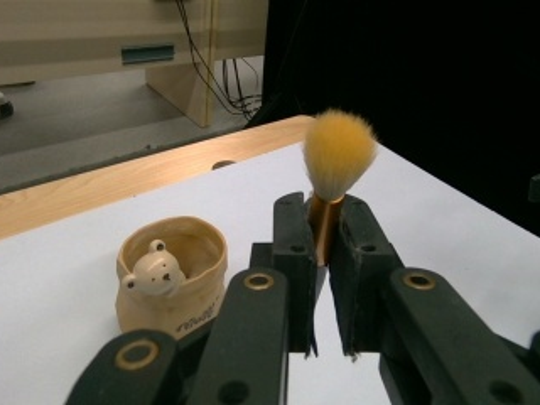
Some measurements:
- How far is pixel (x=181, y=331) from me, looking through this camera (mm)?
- About 269 mm
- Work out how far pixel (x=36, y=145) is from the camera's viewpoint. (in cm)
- About 147.0 cm
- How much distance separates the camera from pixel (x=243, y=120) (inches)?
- About 74.5 in
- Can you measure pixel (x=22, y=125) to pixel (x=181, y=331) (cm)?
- About 167.2 cm
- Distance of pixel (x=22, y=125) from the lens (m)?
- About 1.562 m
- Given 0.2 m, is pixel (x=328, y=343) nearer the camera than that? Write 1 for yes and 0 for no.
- 0
